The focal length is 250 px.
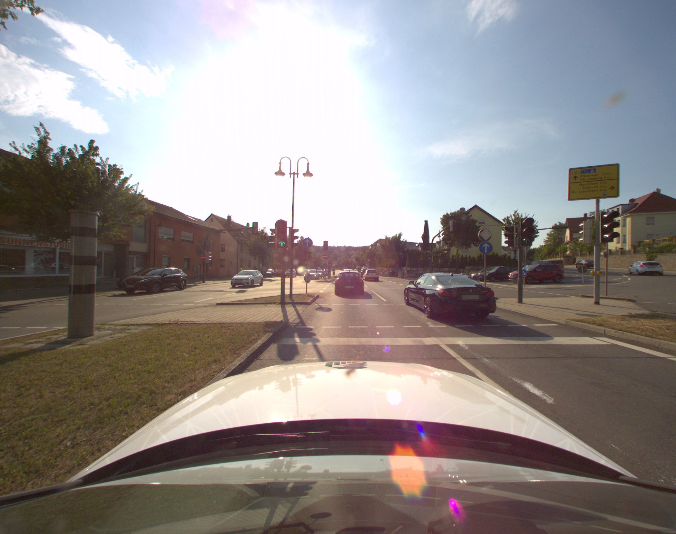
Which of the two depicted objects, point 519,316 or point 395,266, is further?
point 395,266

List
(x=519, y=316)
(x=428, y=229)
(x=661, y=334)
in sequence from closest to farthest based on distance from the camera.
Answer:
(x=661, y=334) < (x=519, y=316) < (x=428, y=229)

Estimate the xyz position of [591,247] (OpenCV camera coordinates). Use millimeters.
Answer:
(46548, -3369, 47427)

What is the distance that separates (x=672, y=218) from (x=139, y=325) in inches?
2676

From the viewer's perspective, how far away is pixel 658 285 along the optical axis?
17.0 m

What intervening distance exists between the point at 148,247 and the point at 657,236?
6876 cm

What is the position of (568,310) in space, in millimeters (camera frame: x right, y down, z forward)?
(7709, 1506, 8637)

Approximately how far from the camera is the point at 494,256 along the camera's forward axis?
37.0 meters

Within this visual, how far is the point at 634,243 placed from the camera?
138ft

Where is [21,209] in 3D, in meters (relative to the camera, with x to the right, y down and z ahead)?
(-15.46, -2.65, 12.17)

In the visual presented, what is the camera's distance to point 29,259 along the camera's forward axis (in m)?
16.0

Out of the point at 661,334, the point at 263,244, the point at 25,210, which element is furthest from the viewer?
the point at 263,244

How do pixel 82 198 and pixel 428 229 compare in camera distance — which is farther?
pixel 428 229

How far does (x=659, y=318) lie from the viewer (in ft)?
20.7

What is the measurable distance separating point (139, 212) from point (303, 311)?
15366 millimetres

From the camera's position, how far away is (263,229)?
45.2 meters

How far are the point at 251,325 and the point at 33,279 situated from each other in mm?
19842

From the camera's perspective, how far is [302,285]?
23497 mm

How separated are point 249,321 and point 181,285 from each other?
50.5ft

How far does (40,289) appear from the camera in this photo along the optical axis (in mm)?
15746

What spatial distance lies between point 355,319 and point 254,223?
23.0m

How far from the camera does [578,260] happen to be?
52065mm

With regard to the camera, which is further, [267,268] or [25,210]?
[267,268]
